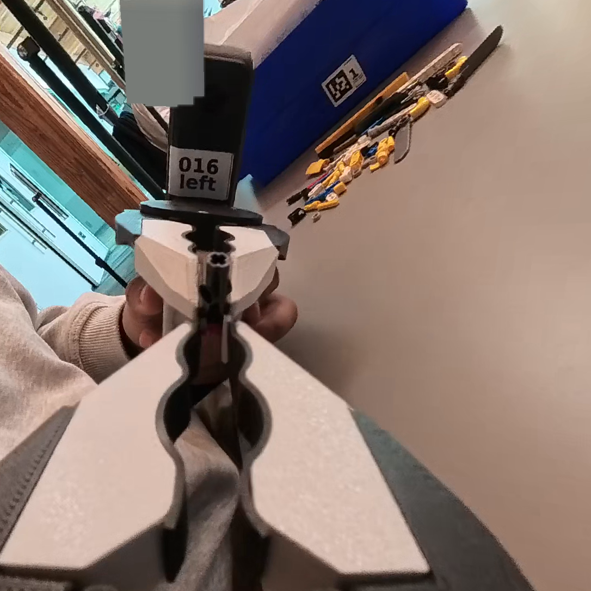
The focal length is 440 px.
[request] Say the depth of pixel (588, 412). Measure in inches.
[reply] approx. 5.8 in
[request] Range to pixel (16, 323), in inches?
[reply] approx. 10.8 in
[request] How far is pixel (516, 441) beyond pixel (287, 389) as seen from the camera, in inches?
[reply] approx. 2.1 in
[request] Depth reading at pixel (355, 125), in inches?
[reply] approx. 18.2 in
